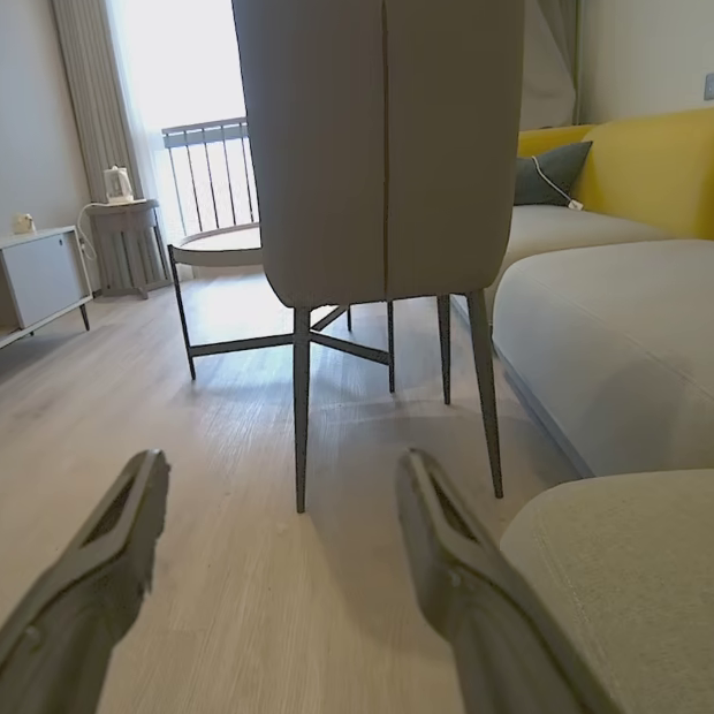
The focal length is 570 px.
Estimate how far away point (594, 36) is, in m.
3.03
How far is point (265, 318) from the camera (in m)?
2.69
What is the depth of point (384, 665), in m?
0.77
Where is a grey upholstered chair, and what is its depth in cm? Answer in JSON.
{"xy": [377, 134], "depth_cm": 83.0}
